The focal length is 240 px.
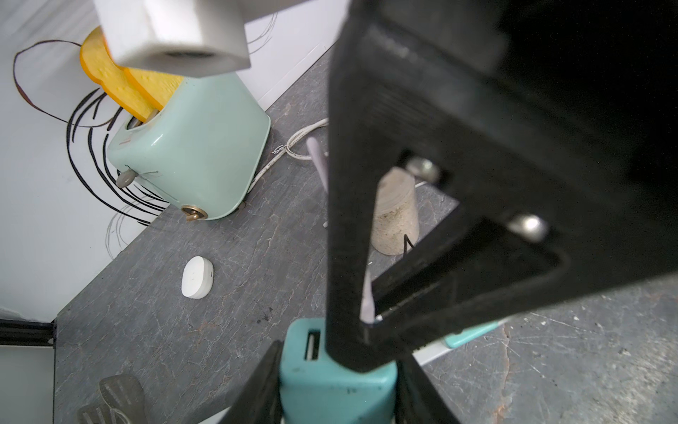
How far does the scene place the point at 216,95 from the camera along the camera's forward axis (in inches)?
14.26

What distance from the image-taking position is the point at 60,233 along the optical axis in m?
0.454

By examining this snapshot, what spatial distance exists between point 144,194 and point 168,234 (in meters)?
0.123

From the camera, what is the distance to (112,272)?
1.566 ft

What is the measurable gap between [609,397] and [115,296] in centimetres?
67.6

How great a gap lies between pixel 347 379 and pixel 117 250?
26.10 inches

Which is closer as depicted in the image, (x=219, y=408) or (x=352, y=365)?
(x=352, y=365)

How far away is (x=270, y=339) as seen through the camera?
301 millimetres

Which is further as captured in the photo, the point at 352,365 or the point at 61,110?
the point at 61,110

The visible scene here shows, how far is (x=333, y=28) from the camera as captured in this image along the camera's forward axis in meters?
0.584

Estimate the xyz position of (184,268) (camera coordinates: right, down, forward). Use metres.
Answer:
(-0.265, 0.088, 0.410)

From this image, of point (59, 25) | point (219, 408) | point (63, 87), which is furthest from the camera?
point (63, 87)

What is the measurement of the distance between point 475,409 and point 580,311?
0.411ft

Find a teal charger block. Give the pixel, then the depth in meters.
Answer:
(331, 396), 0.070 meters

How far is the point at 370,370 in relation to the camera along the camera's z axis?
0.226 feet

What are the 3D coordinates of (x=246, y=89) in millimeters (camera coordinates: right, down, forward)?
(-164, -210, 428)

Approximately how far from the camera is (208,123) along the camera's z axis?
13.73 inches

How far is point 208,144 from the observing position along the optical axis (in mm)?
349
